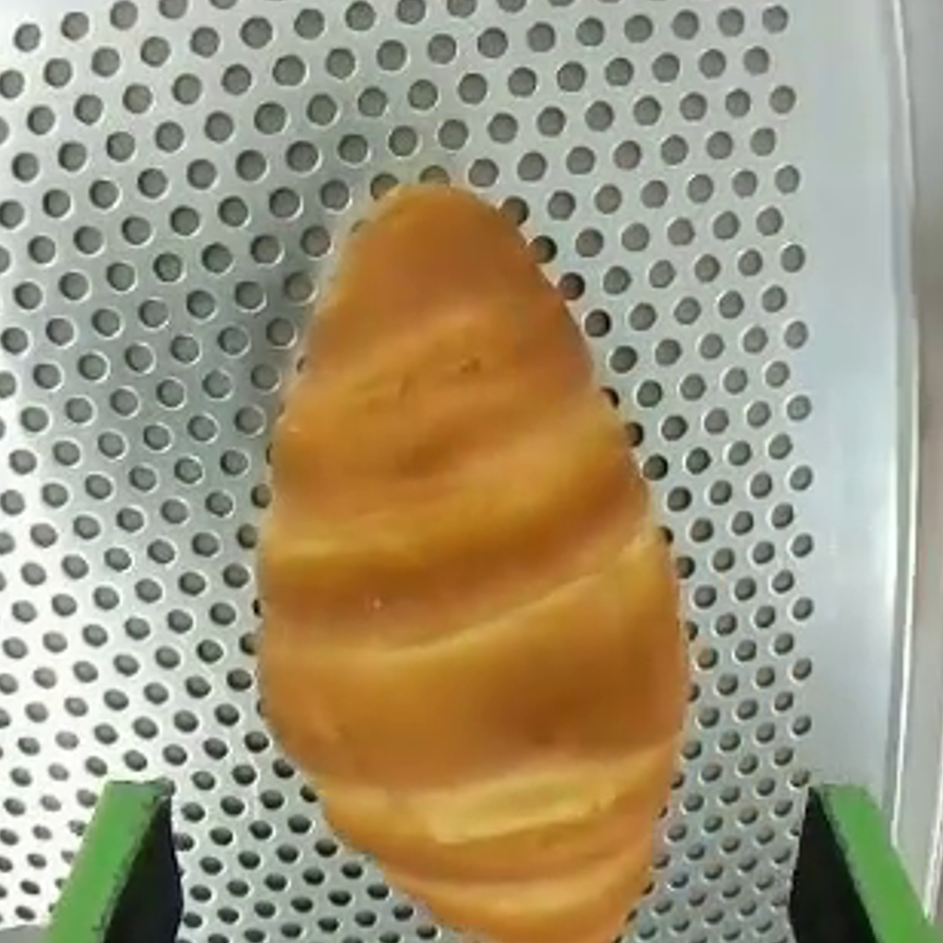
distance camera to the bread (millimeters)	154
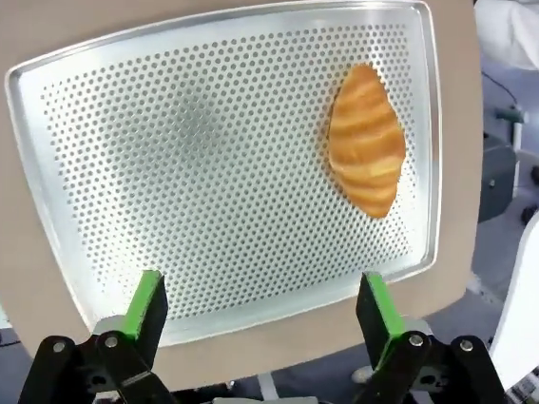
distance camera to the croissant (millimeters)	279
